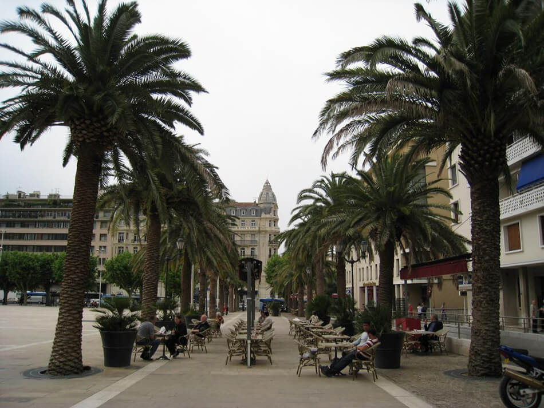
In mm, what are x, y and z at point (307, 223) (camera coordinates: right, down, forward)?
(2181, 1186, 30188)

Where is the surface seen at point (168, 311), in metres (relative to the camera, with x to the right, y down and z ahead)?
(-5.13, 5.32, 24.59)

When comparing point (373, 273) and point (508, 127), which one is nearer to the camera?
point (508, 127)

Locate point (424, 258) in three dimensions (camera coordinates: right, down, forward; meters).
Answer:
(7.10, 2.56, 23.05)

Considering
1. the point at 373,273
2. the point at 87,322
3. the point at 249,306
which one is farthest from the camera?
the point at 373,273

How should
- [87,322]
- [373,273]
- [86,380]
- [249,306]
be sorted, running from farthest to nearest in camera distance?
[373,273] → [87,322] → [249,306] → [86,380]

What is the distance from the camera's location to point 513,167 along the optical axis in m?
28.1

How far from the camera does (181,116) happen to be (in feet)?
50.9

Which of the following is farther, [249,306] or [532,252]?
[532,252]

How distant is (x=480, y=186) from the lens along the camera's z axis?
1263 centimetres

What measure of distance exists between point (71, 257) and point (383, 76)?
30.5 feet

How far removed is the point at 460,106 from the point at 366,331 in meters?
6.19

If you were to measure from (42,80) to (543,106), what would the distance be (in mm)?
12150

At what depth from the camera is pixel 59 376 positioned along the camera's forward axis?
37.5 feet

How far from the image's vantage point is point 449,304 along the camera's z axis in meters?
45.9

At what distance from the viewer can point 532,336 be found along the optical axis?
17578 mm

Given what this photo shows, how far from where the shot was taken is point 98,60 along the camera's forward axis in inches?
506

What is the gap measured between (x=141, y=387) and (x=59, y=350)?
2.64 meters

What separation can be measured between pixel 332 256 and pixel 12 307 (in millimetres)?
58769

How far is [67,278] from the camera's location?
12.2 m

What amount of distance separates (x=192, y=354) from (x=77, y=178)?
767 cm

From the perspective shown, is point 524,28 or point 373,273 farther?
point 373,273

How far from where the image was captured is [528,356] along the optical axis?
8617 millimetres
